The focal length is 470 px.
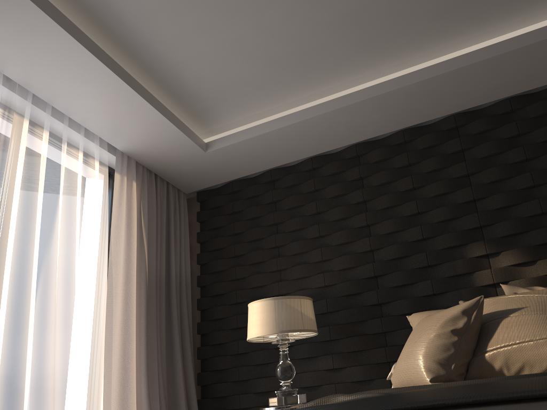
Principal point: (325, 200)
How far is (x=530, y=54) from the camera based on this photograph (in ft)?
9.76

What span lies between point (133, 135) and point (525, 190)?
9.13 ft

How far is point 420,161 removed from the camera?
3569 mm

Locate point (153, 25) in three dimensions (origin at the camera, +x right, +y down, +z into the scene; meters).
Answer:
(-0.98, -0.99, 2.67)

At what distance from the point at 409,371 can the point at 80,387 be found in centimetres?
203

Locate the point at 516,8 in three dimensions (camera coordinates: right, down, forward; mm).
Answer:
(1159, -1161, 2839)

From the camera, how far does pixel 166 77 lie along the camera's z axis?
3100 millimetres

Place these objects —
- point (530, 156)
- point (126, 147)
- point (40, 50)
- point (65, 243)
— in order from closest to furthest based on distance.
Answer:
point (40, 50) < point (65, 243) < point (530, 156) < point (126, 147)

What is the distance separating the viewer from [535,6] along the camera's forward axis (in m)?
2.84

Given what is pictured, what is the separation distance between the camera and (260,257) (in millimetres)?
3878

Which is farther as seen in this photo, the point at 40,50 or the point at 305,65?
the point at 305,65

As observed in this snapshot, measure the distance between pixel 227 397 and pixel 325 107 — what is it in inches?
92.4

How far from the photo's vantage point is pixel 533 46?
115 inches

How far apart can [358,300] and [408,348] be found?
4.15 ft

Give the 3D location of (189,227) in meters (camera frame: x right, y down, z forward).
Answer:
(-1.27, 0.25, 4.40)

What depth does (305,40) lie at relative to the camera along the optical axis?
291 cm

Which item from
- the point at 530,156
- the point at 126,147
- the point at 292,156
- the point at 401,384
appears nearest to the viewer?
the point at 401,384

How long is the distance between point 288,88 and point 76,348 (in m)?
2.15

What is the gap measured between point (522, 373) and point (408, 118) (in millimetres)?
2096

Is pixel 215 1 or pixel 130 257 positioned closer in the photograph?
pixel 215 1

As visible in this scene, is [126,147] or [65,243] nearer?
[65,243]

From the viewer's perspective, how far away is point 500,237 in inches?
124

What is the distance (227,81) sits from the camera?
3208mm
